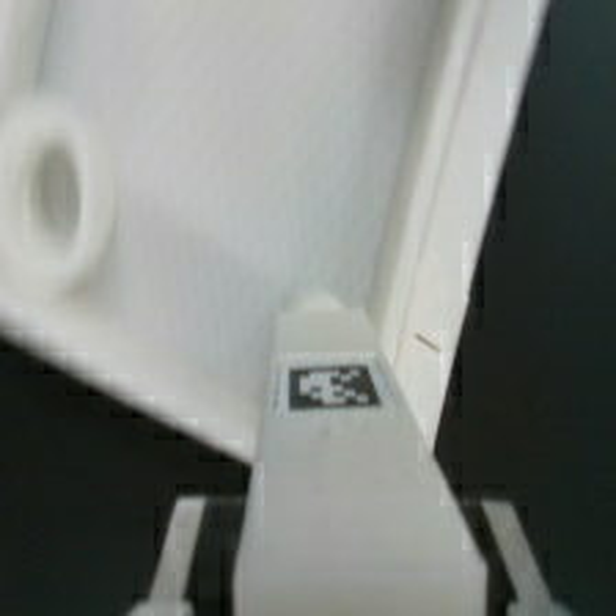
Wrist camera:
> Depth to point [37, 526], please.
18.0 centimetres
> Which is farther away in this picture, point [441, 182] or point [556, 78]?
point [556, 78]
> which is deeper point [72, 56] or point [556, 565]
point [556, 565]
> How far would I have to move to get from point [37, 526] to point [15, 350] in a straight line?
4.2 centimetres
